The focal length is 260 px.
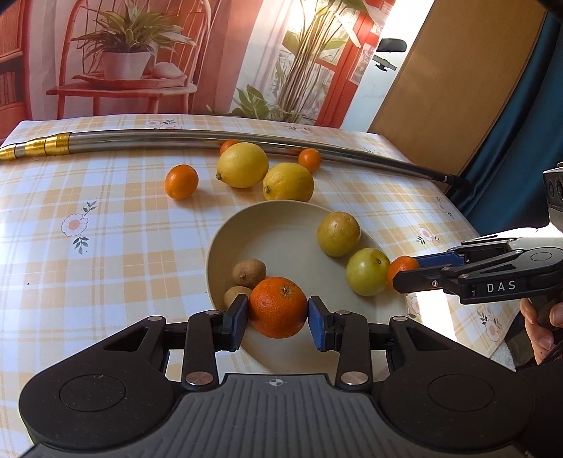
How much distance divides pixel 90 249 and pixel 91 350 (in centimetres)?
18.2

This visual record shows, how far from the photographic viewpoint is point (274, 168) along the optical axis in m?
0.291

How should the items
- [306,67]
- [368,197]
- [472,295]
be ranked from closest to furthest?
[472,295], [368,197], [306,67]

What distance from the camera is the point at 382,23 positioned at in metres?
0.563

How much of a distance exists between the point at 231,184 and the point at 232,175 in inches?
0.58

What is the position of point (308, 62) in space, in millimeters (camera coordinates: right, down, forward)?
(94, -517, 650)

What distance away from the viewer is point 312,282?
0.252m

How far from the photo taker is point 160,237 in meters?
0.237

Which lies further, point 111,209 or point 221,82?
point 221,82

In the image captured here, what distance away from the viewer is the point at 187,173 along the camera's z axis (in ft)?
0.864

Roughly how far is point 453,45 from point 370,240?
65.7cm

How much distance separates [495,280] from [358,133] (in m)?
0.598

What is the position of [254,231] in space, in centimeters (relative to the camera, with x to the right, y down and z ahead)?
(-2.2, -0.7, 26.3)

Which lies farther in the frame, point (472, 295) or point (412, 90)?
point (412, 90)

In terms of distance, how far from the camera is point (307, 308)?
0.146 meters

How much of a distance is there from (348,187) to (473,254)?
9.53 inches

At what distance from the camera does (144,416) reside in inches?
1.68

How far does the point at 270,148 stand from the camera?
38.2cm

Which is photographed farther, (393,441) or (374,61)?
(374,61)

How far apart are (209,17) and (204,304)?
2.243ft

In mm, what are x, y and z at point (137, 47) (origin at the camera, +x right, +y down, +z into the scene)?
(-361, -497, 478)

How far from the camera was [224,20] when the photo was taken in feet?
1.642

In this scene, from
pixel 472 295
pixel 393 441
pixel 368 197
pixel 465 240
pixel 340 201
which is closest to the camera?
pixel 393 441
